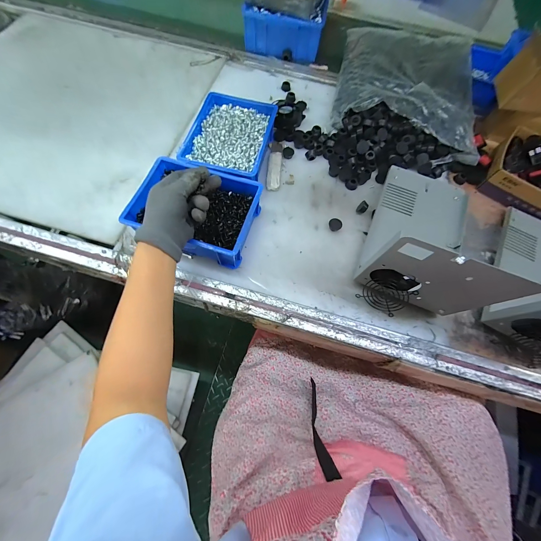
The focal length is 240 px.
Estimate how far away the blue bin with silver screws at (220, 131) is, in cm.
49.0
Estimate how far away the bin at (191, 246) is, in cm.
42.0
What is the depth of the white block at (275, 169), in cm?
50.6
